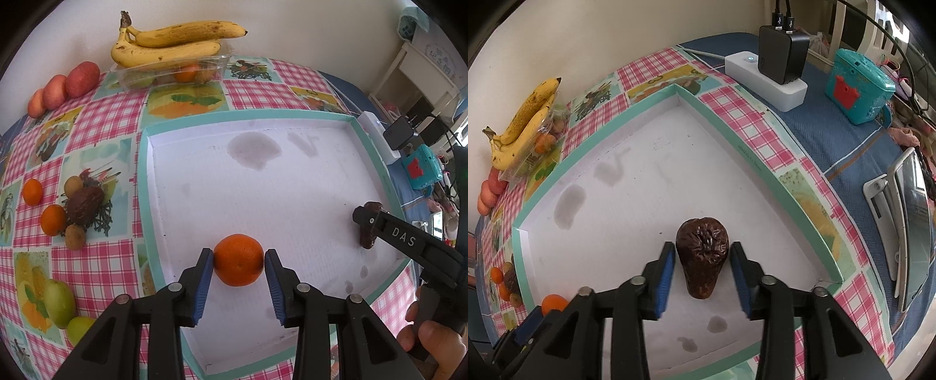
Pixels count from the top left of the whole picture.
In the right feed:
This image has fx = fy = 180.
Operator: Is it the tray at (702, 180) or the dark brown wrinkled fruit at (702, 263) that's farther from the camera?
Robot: Between the tray at (702, 180) and the dark brown wrinkled fruit at (702, 263), the object deeper in the scene is the tray.
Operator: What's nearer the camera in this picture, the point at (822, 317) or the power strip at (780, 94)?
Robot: Looking at the point at (822, 317) and the power strip at (780, 94), what sits nearer the lens is the point at (822, 317).
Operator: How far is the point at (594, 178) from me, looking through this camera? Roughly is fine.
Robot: Seen from the camera, the point at (594, 178) lies at a depth of 17 cm.
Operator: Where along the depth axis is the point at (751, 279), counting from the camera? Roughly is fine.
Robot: Relative to the camera, the point at (751, 279) sits at a depth of 8 cm.
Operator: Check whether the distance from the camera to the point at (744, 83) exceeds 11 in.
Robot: no
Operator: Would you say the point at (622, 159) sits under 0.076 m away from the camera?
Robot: no
